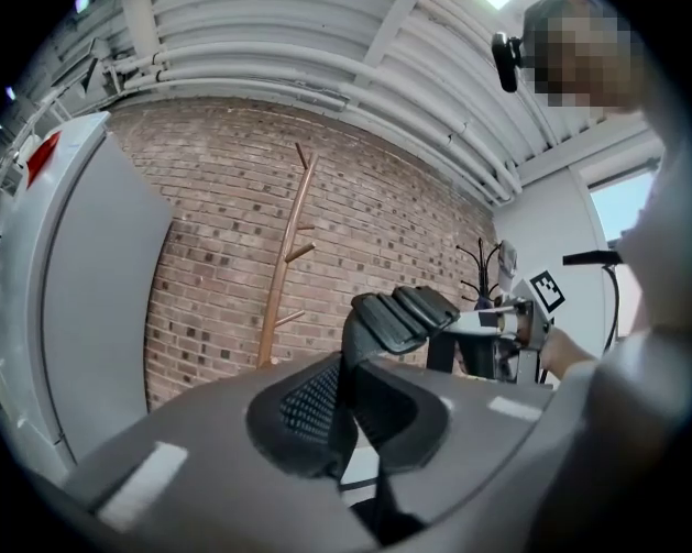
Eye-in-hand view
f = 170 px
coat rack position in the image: (x=282, y=269)
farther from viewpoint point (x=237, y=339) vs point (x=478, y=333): Point (x=237, y=339).
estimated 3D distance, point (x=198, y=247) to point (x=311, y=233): 54.9cm.
